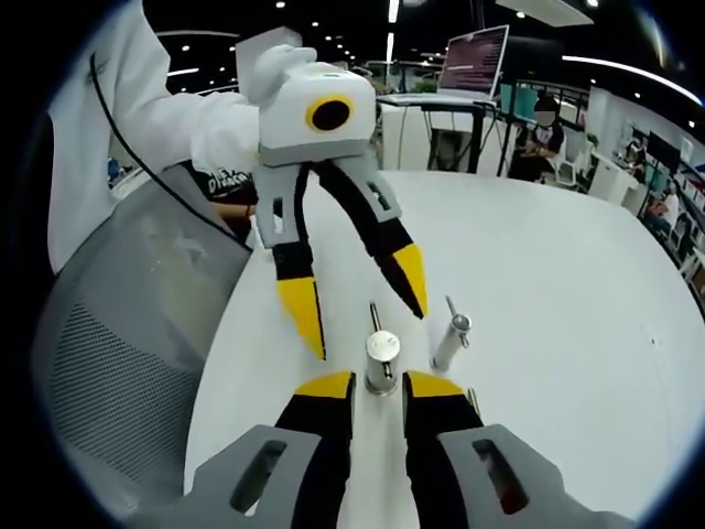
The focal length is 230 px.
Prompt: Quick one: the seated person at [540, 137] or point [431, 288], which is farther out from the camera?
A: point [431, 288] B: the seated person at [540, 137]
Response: B

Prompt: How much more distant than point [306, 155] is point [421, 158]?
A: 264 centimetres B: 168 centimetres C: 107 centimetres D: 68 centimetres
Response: B

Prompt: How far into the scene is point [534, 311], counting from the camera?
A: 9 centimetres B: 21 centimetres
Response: B

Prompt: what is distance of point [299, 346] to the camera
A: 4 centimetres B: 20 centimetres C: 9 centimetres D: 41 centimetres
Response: B

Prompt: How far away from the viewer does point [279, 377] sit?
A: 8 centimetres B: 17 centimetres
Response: B

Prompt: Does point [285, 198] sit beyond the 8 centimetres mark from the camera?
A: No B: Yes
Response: B

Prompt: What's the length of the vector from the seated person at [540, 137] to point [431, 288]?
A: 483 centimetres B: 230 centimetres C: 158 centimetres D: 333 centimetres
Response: B

